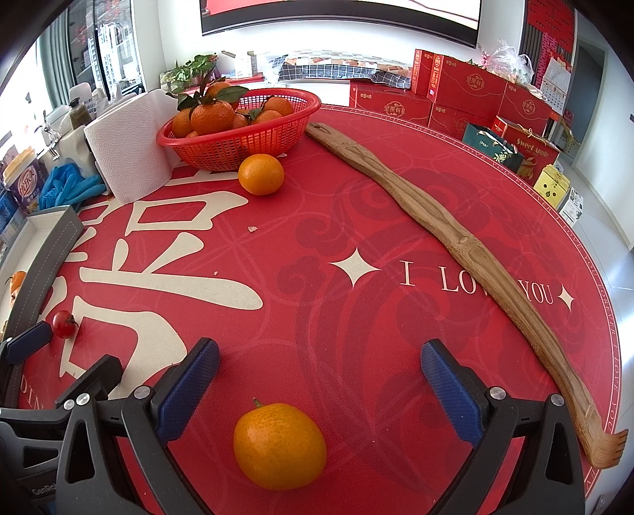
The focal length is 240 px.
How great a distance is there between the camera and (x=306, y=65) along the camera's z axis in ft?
3.351

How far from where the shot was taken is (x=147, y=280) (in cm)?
13.7

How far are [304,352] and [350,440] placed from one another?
49mm

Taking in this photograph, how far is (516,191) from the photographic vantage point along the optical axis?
0.706ft

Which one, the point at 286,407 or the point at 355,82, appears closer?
the point at 286,407

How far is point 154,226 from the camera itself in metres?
0.169

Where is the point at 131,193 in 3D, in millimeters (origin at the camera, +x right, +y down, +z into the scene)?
(-189, -78, 185)

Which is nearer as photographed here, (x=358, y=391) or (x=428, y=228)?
(x=358, y=391)

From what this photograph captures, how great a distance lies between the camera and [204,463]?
0.079 metres

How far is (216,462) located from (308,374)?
0.064 meters

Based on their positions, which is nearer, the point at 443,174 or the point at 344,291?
the point at 344,291

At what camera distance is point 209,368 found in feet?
0.317

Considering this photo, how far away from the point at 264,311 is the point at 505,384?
145 mm

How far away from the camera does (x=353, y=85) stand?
1042mm

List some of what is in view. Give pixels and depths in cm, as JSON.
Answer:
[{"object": "long wooden back scratcher", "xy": [468, 254], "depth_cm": 14.2}, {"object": "orange", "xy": [279, 446], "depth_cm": 6.6}, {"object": "red basket", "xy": [246, 145], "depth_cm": 17.4}]

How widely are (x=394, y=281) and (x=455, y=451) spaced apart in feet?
0.337

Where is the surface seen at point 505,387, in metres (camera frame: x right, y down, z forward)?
(0.106, 0.066, 0.097)

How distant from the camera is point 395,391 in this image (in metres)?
0.103
